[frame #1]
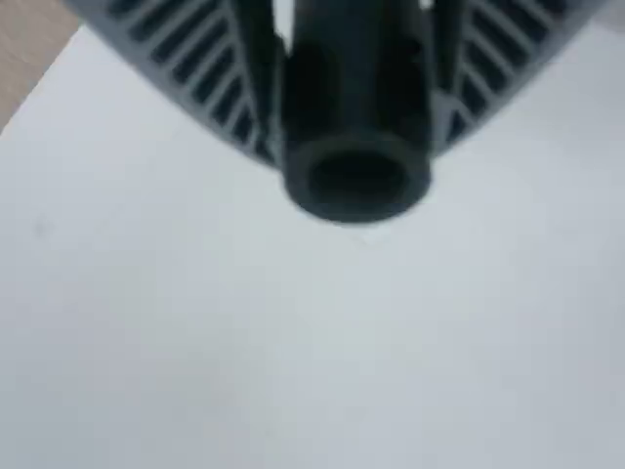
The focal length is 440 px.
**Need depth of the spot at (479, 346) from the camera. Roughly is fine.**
Approx. 26cm.

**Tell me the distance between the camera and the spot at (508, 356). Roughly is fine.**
Approx. 26cm.

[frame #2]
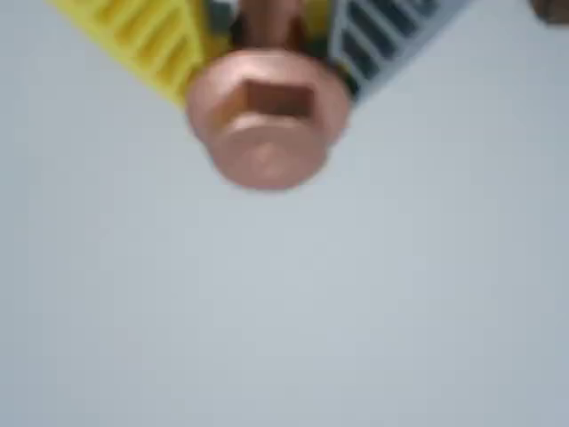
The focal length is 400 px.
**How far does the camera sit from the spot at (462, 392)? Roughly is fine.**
Approx. 50cm.

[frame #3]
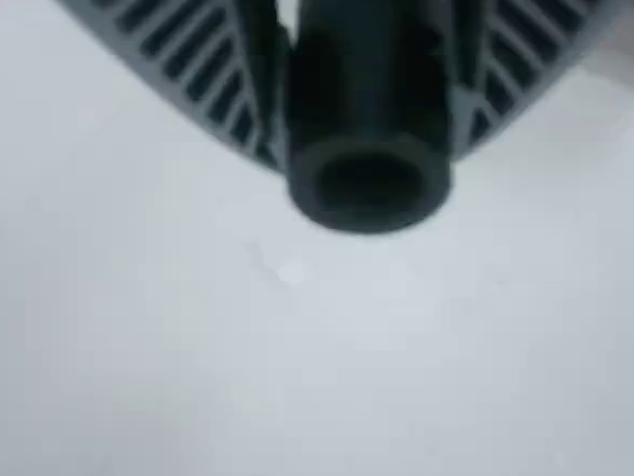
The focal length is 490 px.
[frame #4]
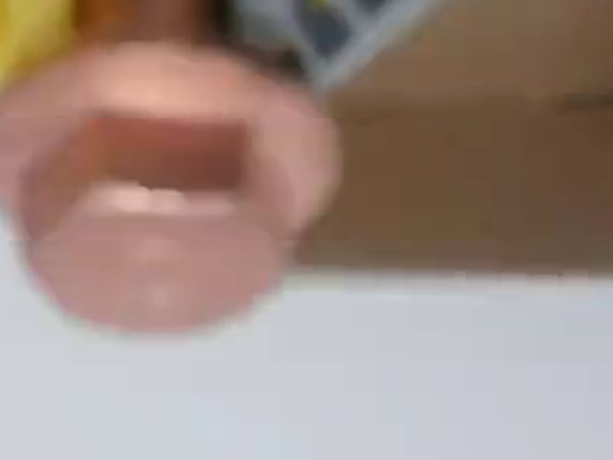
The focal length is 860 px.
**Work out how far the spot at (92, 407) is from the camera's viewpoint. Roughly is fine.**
Approx. 42cm.

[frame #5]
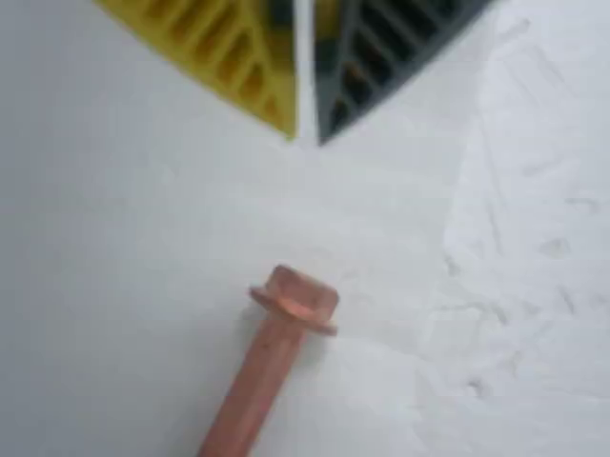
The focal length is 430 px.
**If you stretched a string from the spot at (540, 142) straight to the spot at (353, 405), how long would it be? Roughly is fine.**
Approx. 16cm.

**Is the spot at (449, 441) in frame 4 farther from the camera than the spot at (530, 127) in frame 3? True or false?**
True.

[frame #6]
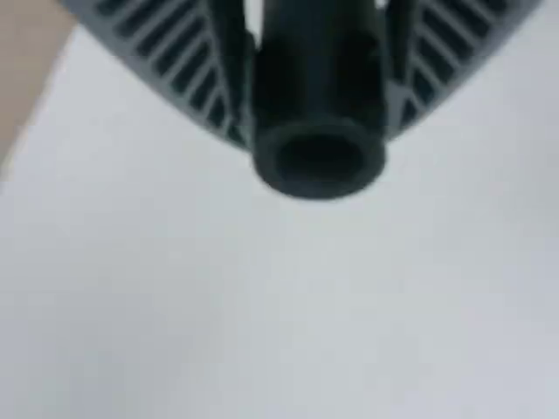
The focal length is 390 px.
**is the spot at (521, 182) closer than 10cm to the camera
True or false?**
False.

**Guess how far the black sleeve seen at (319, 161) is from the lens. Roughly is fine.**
Approx. 7cm.

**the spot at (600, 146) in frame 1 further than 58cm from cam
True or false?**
False.

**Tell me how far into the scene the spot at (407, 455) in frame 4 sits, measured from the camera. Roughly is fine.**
Approx. 42cm.

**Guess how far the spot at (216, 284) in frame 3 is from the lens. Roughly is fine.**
Approx. 23cm.

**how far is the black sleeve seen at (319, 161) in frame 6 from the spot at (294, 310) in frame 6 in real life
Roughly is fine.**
Approx. 21cm.

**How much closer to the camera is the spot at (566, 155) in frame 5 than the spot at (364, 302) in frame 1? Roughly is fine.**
4cm.

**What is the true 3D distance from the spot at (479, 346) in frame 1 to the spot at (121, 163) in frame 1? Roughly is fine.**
Approx. 22cm.

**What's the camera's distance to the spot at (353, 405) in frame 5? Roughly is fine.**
Approx. 21cm.

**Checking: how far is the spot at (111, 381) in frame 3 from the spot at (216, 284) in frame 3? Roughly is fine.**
Approx. 7cm.

